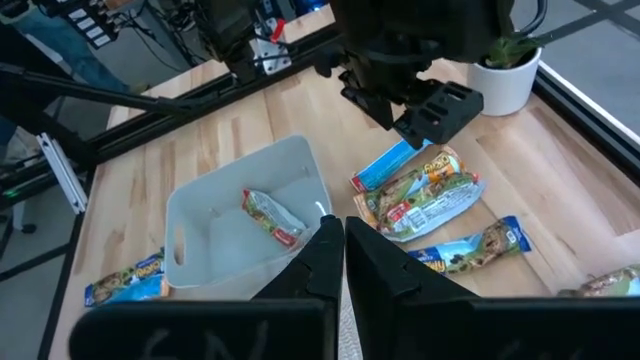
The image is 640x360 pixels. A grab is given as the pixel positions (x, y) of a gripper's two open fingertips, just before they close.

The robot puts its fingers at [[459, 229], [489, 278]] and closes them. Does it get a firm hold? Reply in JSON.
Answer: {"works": true}

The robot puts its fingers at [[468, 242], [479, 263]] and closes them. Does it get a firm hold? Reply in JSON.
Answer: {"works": false, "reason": "too_narrow"}

